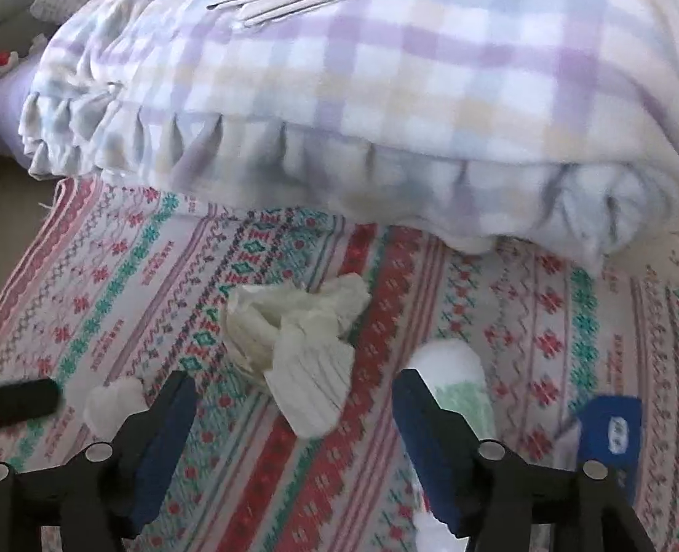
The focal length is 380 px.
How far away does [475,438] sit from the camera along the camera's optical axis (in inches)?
3.20

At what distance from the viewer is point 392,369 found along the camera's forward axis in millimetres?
190

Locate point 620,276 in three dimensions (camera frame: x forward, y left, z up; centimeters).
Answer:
(20.3, -18.9, 0.0)

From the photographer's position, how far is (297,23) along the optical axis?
16.8 cm

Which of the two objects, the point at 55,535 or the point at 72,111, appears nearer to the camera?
the point at 55,535

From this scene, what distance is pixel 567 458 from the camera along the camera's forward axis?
148mm

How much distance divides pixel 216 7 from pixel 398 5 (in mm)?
118

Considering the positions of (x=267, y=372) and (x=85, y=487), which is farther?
(x=267, y=372)

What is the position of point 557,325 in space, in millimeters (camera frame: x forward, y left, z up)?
(192, -126, -27)

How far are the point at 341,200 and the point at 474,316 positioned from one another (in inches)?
3.85

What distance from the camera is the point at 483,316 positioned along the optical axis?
201 mm

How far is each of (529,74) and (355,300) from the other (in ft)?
0.445

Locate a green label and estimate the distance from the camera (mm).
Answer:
[453,389], 150 mm

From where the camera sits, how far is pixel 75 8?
0.944m

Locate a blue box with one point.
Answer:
(610, 432)

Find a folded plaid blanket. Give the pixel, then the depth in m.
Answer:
(385, 94), 0.160 m

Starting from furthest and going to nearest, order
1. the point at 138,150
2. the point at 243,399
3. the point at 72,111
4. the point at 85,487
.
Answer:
the point at 72,111
the point at 138,150
the point at 243,399
the point at 85,487

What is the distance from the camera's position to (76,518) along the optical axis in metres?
0.047

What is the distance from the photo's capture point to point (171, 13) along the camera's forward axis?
0.253 metres

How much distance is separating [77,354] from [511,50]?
30.3 centimetres
